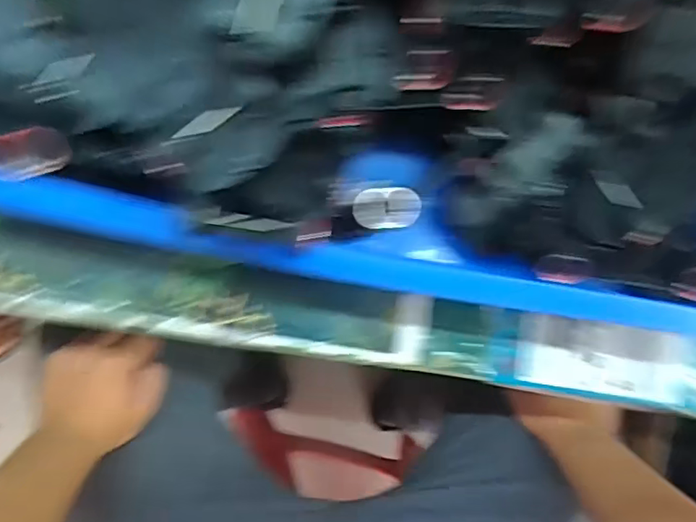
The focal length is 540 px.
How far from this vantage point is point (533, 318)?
1.182 feet

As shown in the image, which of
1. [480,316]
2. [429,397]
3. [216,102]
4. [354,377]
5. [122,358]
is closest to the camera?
[216,102]

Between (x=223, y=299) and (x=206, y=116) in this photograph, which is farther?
(x=223, y=299)

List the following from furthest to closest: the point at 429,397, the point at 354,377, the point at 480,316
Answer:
the point at 354,377, the point at 429,397, the point at 480,316

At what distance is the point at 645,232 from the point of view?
1.053ft

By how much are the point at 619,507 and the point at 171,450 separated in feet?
1.194

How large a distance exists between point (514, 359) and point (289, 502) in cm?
22.3

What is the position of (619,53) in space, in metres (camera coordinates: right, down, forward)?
(0.143, -0.110, 0.294)

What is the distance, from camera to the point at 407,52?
26.1cm

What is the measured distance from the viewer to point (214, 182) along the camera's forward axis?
24.9 centimetres

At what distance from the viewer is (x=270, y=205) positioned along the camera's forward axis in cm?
27.9

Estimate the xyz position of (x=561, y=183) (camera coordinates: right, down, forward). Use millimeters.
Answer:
(131, -47, 336)

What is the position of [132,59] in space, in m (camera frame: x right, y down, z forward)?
(-0.100, -0.093, 0.258)

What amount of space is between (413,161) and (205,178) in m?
0.134

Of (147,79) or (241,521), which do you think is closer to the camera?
(147,79)

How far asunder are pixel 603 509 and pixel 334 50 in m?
0.390

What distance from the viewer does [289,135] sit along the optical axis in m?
0.257

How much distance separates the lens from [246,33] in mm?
250

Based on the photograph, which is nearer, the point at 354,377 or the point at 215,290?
the point at 215,290

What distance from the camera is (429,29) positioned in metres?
0.261

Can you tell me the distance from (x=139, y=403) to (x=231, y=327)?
0.683 feet

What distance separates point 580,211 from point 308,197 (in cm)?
16.8

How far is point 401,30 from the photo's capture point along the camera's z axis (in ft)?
0.854
